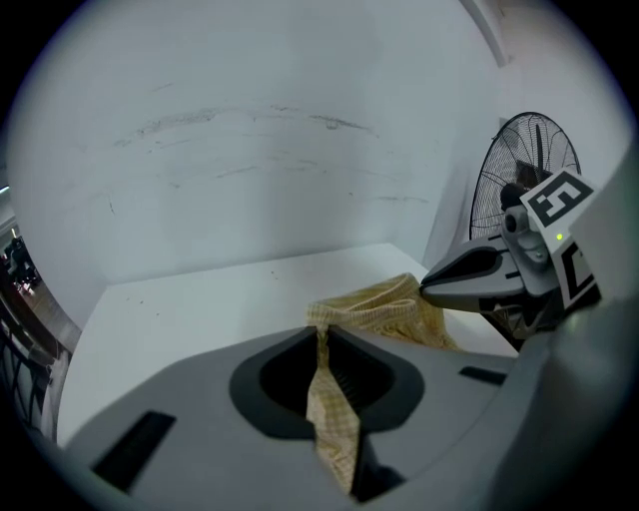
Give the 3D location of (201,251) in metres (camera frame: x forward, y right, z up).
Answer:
(0.252, -0.235, 0.009)

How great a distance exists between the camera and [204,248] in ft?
0.828

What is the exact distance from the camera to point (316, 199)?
301mm

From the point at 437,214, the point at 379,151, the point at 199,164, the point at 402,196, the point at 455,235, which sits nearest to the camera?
the point at 199,164

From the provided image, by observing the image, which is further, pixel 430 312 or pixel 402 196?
pixel 402 196

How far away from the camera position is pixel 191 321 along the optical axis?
18.2 centimetres

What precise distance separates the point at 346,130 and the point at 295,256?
296mm

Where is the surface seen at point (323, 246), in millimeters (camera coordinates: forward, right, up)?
(368, 9, 24)

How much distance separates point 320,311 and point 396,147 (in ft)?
1.369

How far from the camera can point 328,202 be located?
31.7 centimetres

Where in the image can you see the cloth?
(329,398)

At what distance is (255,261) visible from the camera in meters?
0.314

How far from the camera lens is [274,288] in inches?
10.35

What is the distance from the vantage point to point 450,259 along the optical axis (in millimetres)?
142

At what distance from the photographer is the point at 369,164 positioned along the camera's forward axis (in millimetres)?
305

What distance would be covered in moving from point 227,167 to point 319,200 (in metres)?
0.186

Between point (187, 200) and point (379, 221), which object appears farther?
point (379, 221)

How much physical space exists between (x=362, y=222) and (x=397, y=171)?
0.171m
